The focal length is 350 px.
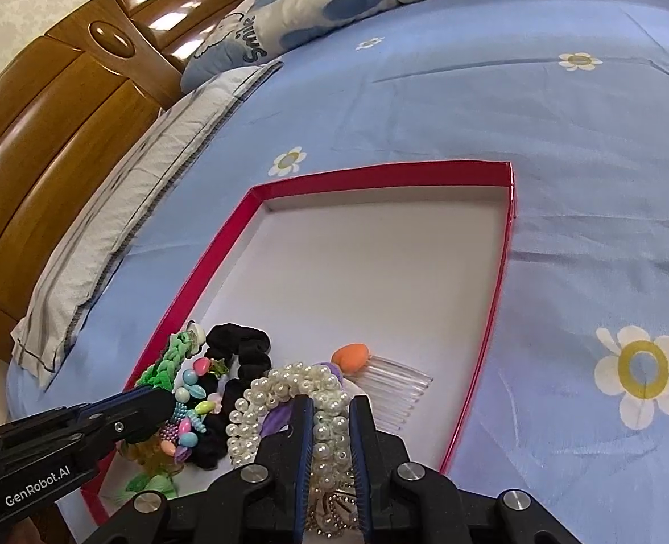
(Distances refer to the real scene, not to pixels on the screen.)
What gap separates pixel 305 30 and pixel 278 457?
2.710ft

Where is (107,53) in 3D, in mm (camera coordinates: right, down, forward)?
(-646, -668, 718)

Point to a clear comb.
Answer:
[393,386]

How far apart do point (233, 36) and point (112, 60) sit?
1.292ft

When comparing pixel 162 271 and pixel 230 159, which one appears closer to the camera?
pixel 162 271

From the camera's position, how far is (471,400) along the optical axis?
11.4 cm

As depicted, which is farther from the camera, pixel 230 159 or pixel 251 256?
pixel 230 159

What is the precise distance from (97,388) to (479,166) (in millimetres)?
380

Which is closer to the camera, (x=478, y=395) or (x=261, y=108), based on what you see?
(x=478, y=395)

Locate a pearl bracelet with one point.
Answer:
[262, 396]

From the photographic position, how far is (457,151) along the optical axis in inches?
9.12

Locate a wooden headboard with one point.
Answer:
(34, 151)

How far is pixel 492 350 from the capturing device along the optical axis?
0.460 ft

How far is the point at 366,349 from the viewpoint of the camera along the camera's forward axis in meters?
0.163

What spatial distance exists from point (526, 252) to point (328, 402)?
4.86 inches

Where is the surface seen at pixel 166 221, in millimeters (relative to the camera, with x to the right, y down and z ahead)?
(-228, -75, 440)

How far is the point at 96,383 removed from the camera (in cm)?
28.9

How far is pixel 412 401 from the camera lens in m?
0.143

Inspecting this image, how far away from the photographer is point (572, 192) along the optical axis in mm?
165

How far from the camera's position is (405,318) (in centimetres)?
17.2
